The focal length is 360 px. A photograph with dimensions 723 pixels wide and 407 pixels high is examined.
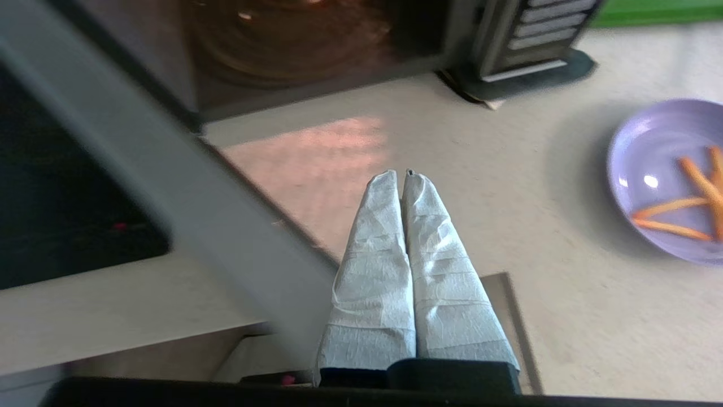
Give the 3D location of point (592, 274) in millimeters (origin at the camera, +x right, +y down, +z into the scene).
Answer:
(255, 77, 402)

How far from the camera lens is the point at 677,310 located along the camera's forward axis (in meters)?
0.389

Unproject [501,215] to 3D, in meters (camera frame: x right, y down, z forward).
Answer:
(0.160, 0.012, 0.422)

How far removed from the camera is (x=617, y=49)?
17.83 inches

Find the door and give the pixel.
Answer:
(170,170)

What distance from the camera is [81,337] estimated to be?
431mm

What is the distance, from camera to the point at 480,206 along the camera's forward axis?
42.6 centimetres

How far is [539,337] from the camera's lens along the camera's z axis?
39.1 centimetres

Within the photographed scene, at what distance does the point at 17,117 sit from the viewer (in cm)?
51.8

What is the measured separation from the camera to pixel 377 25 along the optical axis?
44.0 cm

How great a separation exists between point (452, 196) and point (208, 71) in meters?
0.335

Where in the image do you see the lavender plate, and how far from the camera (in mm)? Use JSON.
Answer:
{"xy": [666, 181], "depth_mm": 414}

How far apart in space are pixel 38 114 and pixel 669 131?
0.830 meters

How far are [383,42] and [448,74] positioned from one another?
93 millimetres

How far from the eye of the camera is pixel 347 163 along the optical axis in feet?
1.489

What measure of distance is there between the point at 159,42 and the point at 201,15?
62 mm
